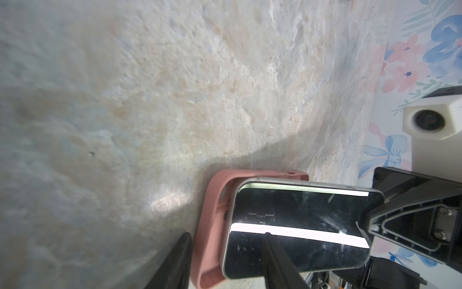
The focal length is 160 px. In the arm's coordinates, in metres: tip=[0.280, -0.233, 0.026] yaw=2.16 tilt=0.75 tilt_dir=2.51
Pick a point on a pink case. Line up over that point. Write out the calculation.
Pink case: pixel (206, 274)
Spot straight below the gripper: (216, 233)
Offset right in the image ≈ -0.007 m
Offset up in the image ≈ -0.025 m
Image right, in the arm's axes = (cos(yaw), sin(yaw)) = (cos(2.16), sin(2.16)) = (-0.556, 0.831)
Image up, in the arm's axes = (-sin(yaw), cos(yaw)) = (-0.831, -0.556)
Move = offset right · image right + offset up · image up = -0.007 · (-0.556, 0.831) + (-0.025) · (-0.831, -0.556) = (0.025, 0.008) m
Target = tip + move = (0.280, -0.233) + (0.025, 0.008) = (0.305, -0.225) m
Distance to move = √(0.025² + 0.008²) = 0.026 m
Already lined up (within 0.02 m)? 0.026 ≥ 0.02, so no
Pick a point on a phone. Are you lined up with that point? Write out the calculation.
Phone: pixel (310, 214)
Spot straight below the gripper: (216, 233)
Offset right in the image ≈ 0.066 m
Offset up in the image ≈ -0.002 m
Image right, in the arm's axes = (cos(yaw), sin(yaw)) = (cos(2.16), sin(2.16)) = (-0.556, 0.831)
Image up, in the arm's axes = (-sin(yaw), cos(yaw)) = (-0.831, -0.556)
Move = offset right · image right + offset up · image up = 0.066 · (-0.556, 0.831) + (-0.002) · (-0.831, -0.556) = (-0.035, 0.056) m
Target = tip + move = (0.280, -0.233) + (-0.035, 0.056) = (0.245, -0.177) m
Distance to move = √((-0.035)² + 0.056²) = 0.066 m
Lined up (within 0.02 m)? 0.066 ≥ 0.02, so no
